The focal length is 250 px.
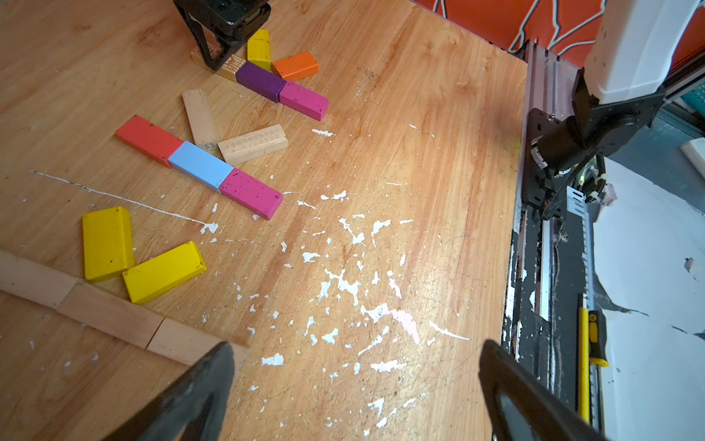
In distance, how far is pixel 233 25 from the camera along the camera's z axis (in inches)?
10.17

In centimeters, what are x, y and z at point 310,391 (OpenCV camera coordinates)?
(-4.2, 15.5, 22.8)

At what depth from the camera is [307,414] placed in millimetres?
221

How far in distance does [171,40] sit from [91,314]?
0.325 metres

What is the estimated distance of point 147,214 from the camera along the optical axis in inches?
9.87

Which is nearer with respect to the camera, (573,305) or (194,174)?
(194,174)

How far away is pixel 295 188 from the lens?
29.7 centimetres

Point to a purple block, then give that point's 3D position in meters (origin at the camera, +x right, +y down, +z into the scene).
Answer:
(260, 81), at (-0.128, -0.164, 0.328)

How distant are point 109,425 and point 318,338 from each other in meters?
0.167

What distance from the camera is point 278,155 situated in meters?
0.309

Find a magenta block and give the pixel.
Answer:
(303,100)

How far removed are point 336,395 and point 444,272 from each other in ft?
0.563

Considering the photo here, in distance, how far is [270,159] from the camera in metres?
0.304

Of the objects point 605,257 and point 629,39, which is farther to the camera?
point 605,257

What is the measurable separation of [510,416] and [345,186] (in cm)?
26.0

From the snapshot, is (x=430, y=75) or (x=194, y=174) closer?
(x=194, y=174)

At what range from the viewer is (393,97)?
0.392 meters

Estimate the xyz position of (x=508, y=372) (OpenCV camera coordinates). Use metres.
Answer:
(0.048, 0.047, 0.077)

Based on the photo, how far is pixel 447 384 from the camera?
0.841 feet
